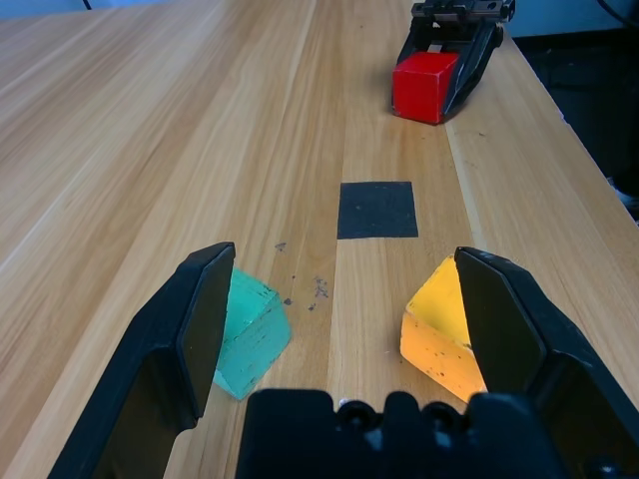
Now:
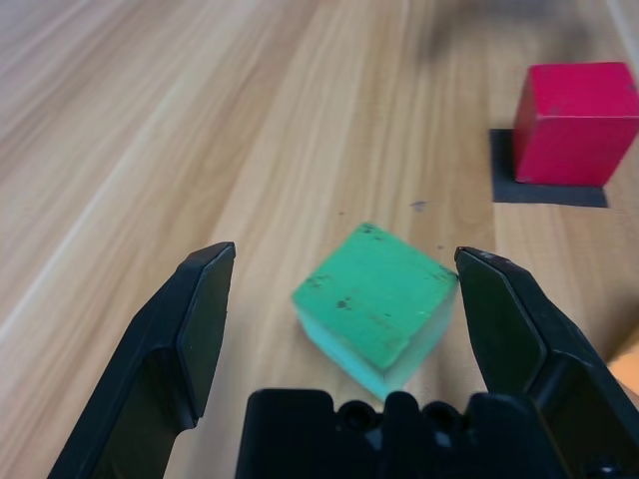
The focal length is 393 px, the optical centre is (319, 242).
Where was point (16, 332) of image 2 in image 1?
out of view
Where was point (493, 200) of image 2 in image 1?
[337, 237]
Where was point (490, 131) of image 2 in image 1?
[341, 184]
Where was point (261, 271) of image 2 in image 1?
hidden
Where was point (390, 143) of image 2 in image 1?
[265, 198]
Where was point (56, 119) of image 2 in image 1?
out of view
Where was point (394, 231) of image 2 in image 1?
[260, 267]
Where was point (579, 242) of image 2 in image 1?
[395, 264]
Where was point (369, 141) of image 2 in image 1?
[248, 198]
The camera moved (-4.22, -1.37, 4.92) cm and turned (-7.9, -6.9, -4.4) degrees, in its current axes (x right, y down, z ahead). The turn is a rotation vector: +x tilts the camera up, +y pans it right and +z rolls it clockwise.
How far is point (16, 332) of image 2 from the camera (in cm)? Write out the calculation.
In image 1: out of view, so can't triangulate
Estimated depth ~ 18.4 cm
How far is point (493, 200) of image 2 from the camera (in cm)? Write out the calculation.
In image 1: (337, 237)
Lens distortion: small
Without the rotation = (337, 237) rotated by (7.9, 6.9, 4.4) degrees = (388, 185)
Parallax in x = 388 - 493 = -105 px
Pixels from centre = 388 - 319 = 69 px
Depth = (focal length * move right - pixels from centre * move ahead) / parallax = (393 * (-4.22) - 69 * 4.92) / (-105) = (-1658.46 - 339.48) / (-105) = -1997.94 / (-105) = 19.0 cm
